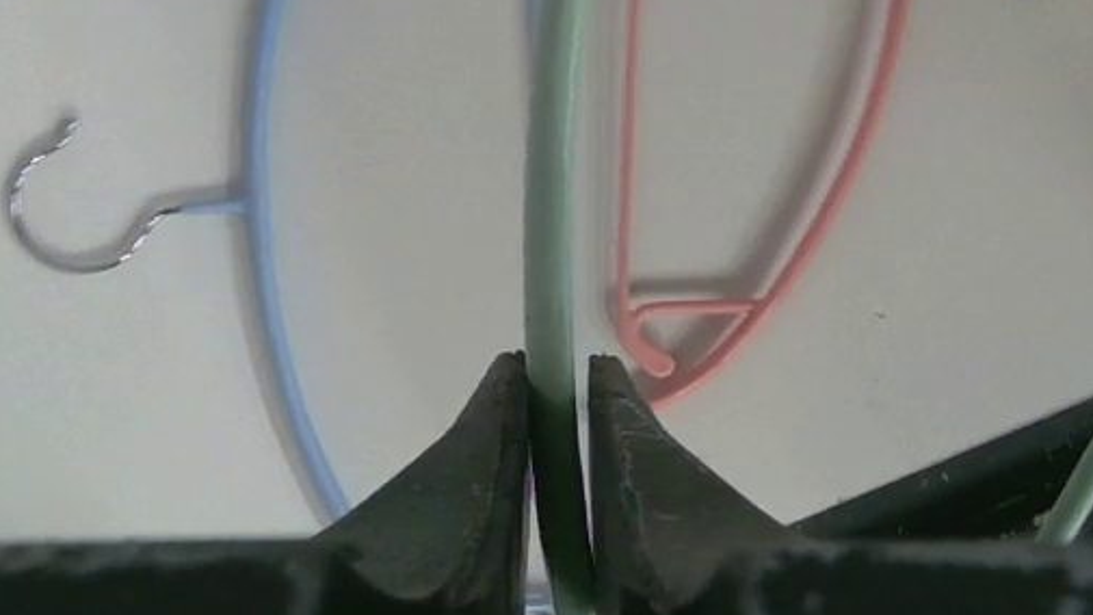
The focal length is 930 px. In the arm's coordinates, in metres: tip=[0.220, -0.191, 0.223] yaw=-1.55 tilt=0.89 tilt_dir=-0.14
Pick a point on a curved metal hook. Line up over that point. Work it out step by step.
Curved metal hook: at (72, 263)
Spot straight below the gripper: (463, 306)
Gap right in the picture ≈ -0.140 m
Gap up in the picture ≈ 0.018 m
Picture right, in the arm's axes = (cos(yaw), sin(yaw)) = (cos(-1.55), sin(-1.55)) = (0.021, -1.000)
Picture up, in the arm's axes = (-sin(yaw), cos(yaw)) = (1.000, 0.021)
Move = gap right · picture right + gap up · picture up = -0.140 · (0.021, -1.000) + 0.018 · (1.000, 0.021) = (0.015, 0.140) m
Target = tip + move = (0.220, -0.191) + (0.015, 0.140) = (0.235, -0.051) m
Length of the move = √(0.015² + 0.140²) = 0.141 m
Lined up before moving (within 0.02 m)? 0.141 ≥ 0.02, so no
